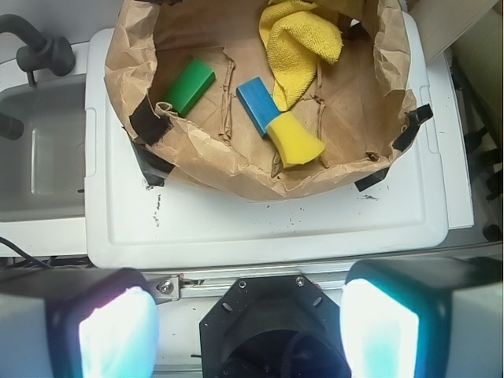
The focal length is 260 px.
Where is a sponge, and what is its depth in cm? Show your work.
Location: (298, 147)
Edge pixels: (283, 113), (307, 162)
Span in pixels = sqrt((307 - 283)^2 + (162 - 113)^2) = 55 px
Physical span: about 5.4 cm
Distance = focal length * physical span / span in pixels = 260 * 5.4 / 55 = 25.5 cm
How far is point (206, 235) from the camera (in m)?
0.29
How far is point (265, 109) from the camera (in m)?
0.28
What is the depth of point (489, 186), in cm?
66.4
